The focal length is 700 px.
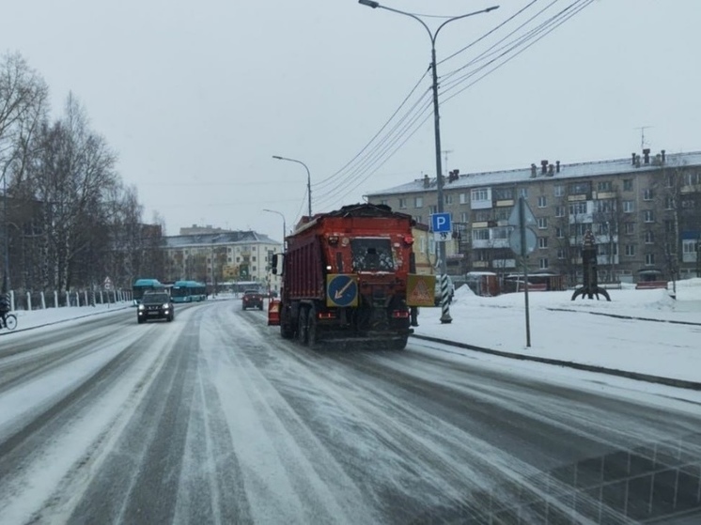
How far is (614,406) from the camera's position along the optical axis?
9.13m

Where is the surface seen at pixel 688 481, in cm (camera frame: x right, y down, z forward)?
(273, 177, 569)

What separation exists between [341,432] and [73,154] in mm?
57313

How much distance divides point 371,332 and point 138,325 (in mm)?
20133

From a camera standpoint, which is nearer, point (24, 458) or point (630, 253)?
point (24, 458)

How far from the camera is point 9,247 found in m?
65.1

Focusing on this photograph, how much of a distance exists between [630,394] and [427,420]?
3.50 m

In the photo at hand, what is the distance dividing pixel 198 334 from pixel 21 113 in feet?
108

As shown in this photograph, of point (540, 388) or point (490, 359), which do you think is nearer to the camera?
point (540, 388)

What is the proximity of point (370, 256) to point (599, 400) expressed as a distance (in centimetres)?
878

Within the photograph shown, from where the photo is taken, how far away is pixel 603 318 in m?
21.7

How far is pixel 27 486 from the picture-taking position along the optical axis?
19.3 ft

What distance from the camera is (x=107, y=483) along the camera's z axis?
5.95m

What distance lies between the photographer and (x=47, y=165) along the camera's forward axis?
56.3 m

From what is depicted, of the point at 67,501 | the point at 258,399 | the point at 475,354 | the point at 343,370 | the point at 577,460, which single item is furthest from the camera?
the point at 475,354

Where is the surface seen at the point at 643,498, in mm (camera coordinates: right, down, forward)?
(2208, 1779, 5309)

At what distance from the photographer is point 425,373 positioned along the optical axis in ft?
42.4

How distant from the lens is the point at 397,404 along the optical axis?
375 inches

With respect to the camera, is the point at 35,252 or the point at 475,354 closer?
the point at 475,354

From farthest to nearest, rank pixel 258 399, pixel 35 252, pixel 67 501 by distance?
pixel 35 252 → pixel 258 399 → pixel 67 501

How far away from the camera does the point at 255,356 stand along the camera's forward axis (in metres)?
16.8

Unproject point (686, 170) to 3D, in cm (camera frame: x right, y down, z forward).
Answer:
(3625, -994, 7594)

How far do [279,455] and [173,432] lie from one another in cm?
184
